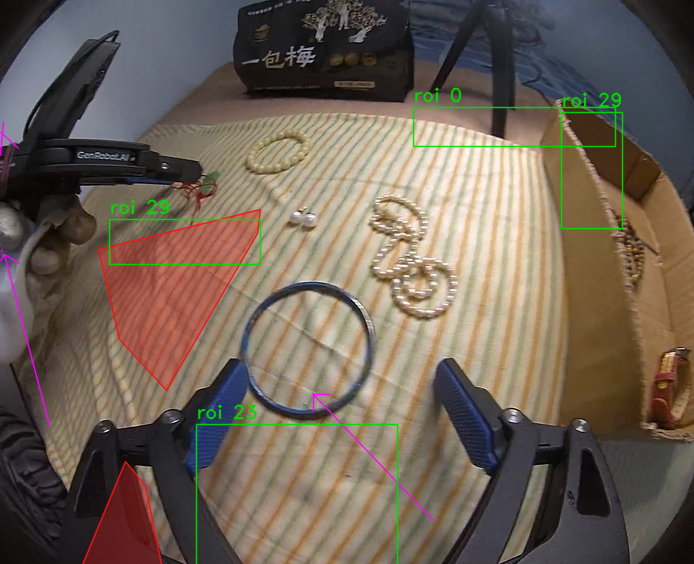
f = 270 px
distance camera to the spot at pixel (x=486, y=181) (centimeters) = 16.7
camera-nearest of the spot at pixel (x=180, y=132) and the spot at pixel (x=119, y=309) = spot at pixel (x=119, y=309)
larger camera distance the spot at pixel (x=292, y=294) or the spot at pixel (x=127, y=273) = spot at pixel (x=127, y=273)
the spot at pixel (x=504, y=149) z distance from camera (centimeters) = 18.4
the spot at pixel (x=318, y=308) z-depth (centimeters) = 14.0
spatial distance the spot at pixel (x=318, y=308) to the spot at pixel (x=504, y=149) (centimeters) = 21.3
